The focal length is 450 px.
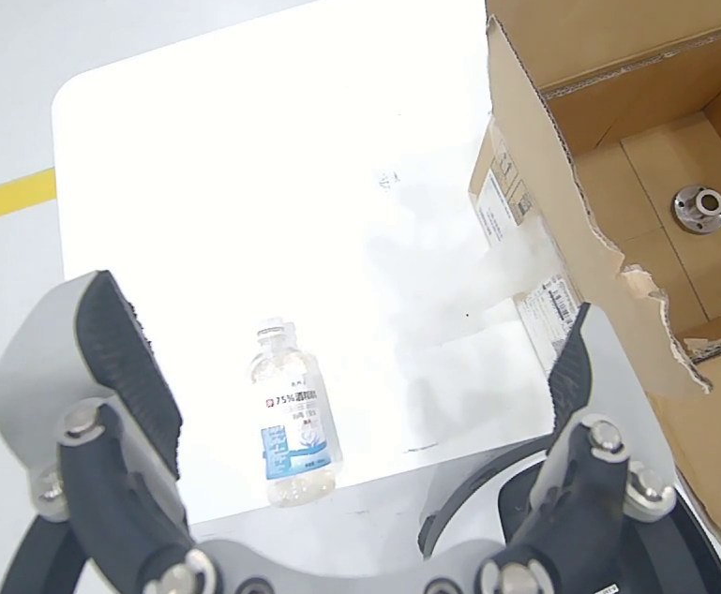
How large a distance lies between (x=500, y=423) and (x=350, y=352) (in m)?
0.172

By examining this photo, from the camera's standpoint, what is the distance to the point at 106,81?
562 mm

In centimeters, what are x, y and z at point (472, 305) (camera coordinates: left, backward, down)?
(-12.0, -48.6, 0.9)

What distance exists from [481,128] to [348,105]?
158mm

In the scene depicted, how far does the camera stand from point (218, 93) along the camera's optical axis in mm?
542

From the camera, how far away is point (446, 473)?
46.1 cm

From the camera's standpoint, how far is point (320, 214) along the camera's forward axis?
0.510 metres

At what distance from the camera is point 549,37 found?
0.323m

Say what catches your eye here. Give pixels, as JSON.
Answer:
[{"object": "small bottle", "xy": [294, 432]}]

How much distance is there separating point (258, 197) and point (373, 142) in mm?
148

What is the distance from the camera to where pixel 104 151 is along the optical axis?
1.790 feet

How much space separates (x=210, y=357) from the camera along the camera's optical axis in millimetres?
505

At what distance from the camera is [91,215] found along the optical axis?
1.756 ft

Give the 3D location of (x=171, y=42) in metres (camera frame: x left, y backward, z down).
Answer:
(0.257, -0.583, -0.345)

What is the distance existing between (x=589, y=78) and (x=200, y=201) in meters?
0.415
